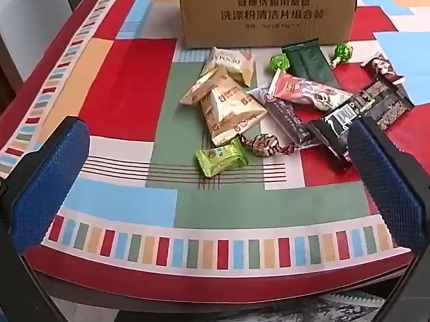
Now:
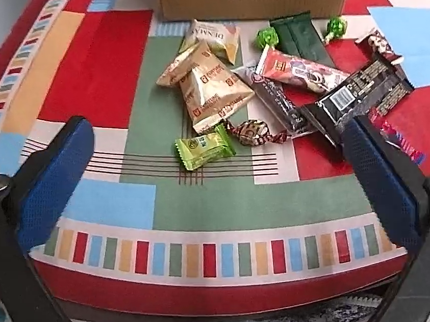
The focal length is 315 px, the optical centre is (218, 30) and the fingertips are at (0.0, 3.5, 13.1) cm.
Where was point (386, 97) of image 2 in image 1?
[386, 114]
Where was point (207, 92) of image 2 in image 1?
[224, 110]
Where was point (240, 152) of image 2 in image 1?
[253, 162]
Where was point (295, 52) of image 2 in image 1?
[304, 75]
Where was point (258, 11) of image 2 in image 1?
[271, 39]
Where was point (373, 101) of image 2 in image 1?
[374, 117]
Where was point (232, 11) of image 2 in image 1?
[248, 39]
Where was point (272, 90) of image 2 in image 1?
[282, 109]
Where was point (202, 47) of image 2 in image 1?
[220, 71]
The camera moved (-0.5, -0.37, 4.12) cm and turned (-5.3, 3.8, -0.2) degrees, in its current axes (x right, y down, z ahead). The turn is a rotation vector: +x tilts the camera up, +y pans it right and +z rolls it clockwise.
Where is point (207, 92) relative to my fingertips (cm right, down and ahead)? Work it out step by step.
In image 1: (224, 110)
Lens distortion: too large to triangulate
Depth ≈ 27.2 cm
Right of the camera ≈ -1.0 cm
Down from the camera ≈ 5.5 cm
Offset = (right, down, depth) − fingertips = (-1.0, 5.5, 27.2) − (0.0, 3.5, 13.1) = (-1.0, 2.0, 14.1) cm
Between the fingers? no
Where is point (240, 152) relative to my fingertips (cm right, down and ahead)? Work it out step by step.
In image 1: (253, 162)
Lens distortion: too large to triangulate
Depth ≈ 25.3 cm
Right of the camera ≈ 1.9 cm
Down from the camera ≈ 10.4 cm
Offset = (right, down, depth) − fingertips = (1.9, 10.4, 25.3) − (0.0, 3.5, 13.1) = (1.9, 6.9, 12.2) cm
Between the fingers? no
